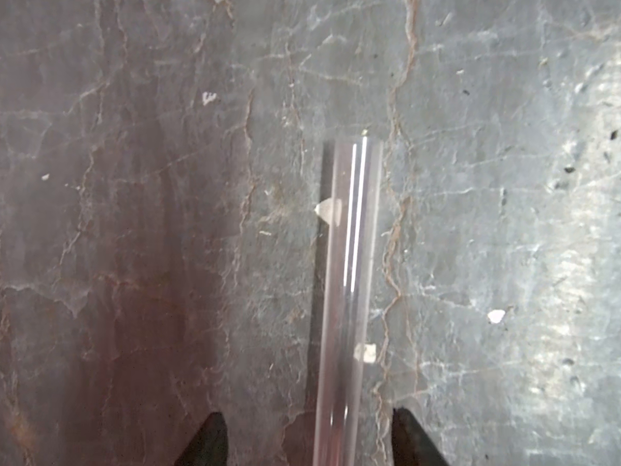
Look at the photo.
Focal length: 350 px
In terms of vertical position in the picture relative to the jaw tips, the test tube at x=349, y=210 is further up.
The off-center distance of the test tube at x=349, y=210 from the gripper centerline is 1.3 centimetres to the right.
